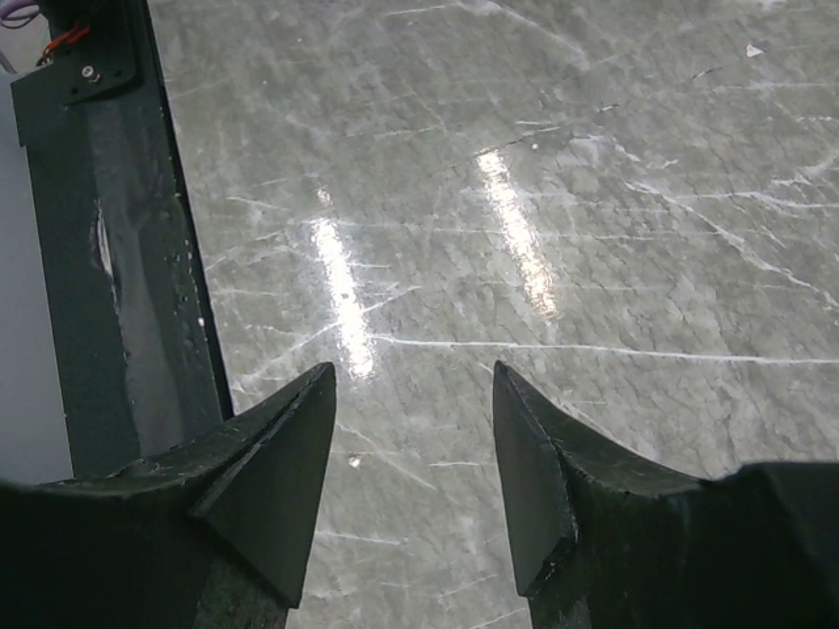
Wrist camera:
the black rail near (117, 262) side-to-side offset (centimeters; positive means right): -23
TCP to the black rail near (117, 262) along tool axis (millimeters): 192
